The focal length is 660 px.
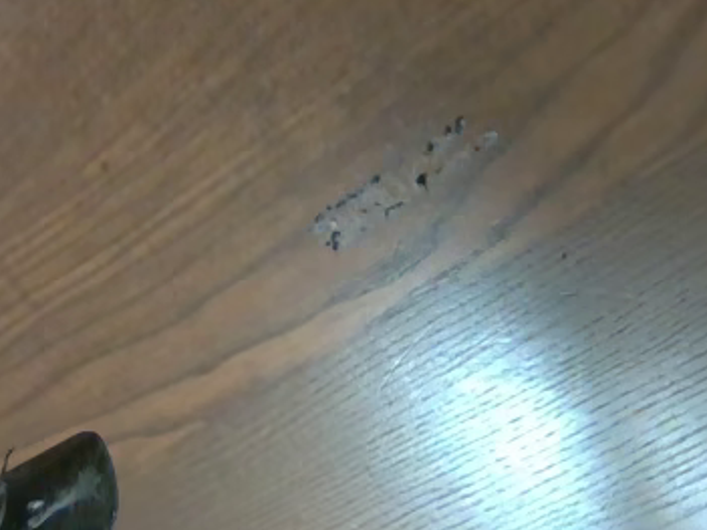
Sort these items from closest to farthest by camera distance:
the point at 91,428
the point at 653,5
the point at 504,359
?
the point at 653,5
the point at 504,359
the point at 91,428

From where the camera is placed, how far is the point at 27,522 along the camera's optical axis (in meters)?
0.081

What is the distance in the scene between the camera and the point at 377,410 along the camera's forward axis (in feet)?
0.946

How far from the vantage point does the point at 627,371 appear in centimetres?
26.2

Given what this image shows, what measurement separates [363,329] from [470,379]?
0.165ft

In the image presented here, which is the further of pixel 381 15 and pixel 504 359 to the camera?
pixel 504 359

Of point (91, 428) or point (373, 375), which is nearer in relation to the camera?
point (373, 375)

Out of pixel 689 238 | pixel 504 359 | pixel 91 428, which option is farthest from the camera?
pixel 91 428

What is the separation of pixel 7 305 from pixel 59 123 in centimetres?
8.8

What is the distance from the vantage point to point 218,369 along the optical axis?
29.4 centimetres

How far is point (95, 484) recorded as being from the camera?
0.097 metres

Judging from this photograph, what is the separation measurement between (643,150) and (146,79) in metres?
0.188

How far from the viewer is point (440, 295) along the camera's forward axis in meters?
0.264

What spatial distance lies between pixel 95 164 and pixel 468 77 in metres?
0.150

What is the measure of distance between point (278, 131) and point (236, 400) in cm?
12.2

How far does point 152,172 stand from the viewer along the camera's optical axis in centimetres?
26.8

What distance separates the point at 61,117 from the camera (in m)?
0.266

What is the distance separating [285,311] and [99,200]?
87mm

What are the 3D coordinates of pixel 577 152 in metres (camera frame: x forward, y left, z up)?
(0.236, -0.084, 0.042)

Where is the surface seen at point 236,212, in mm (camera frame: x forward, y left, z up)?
(267, 46, 21)

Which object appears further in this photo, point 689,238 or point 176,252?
point 176,252

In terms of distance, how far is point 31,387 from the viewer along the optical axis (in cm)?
31.5

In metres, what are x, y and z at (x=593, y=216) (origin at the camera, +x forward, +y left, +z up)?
(0.243, -0.093, 0.019)
